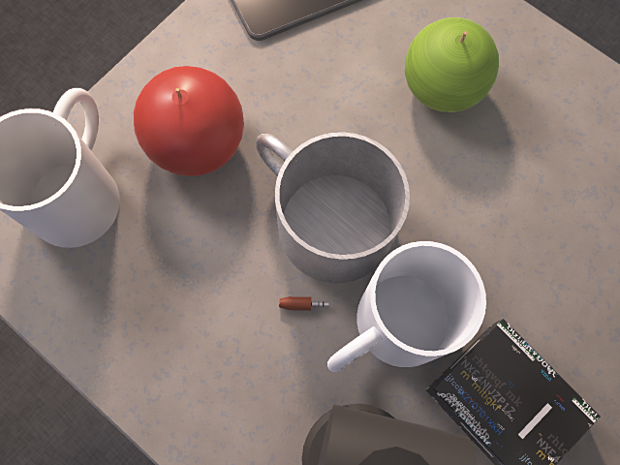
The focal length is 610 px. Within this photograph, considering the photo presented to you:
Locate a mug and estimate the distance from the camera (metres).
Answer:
[48,167], 0.489 metres

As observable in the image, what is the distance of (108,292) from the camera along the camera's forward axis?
18.54 inches

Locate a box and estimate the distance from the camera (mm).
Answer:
[511, 401], 426 mm

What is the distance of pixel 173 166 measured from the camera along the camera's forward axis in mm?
452

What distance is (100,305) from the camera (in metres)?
0.468

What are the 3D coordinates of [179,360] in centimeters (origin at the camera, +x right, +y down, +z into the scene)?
(-9.8, 9.6, 45.7)

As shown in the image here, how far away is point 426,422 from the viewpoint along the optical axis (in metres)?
0.447

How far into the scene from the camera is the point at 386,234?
484 millimetres

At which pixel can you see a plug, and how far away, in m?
[299,303], 0.460 m

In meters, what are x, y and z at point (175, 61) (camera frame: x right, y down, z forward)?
(-0.117, -0.149, 0.530)

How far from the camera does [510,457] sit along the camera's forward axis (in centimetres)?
41.5

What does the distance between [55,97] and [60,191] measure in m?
1.215

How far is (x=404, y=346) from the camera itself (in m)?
0.371

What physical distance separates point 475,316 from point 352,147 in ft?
0.486

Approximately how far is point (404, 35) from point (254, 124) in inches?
6.21

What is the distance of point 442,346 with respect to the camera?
447 mm

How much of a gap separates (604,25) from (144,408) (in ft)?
5.147

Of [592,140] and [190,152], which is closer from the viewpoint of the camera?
[190,152]

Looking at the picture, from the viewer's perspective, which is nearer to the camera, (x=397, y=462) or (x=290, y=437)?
(x=397, y=462)
